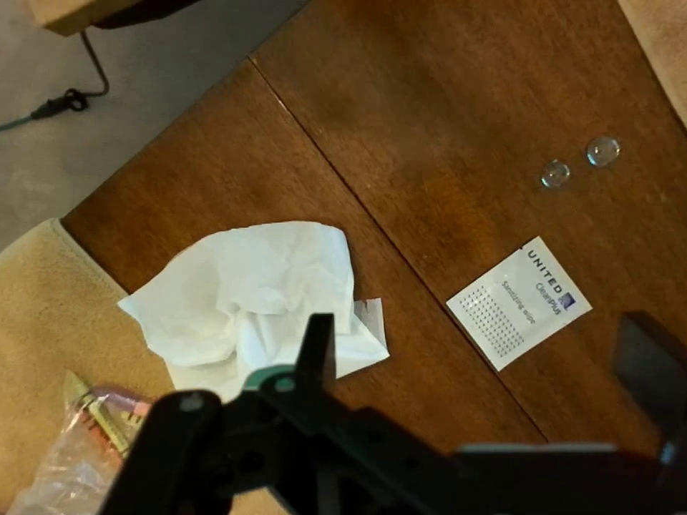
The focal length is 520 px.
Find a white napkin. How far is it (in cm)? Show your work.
Pixel: (222, 310)
Edge pixels: (154, 351), (352, 276)
Size in the image = sqrt((352 - 154)^2 + (351 - 276)^2) = 212 px
True size: about 15.1 cm
Distance = focal length * true size / size in the image = 520 * 15.1 / 212 = 37.0 cm
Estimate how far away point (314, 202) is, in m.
0.37
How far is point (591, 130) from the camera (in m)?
0.34
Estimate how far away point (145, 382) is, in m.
0.40
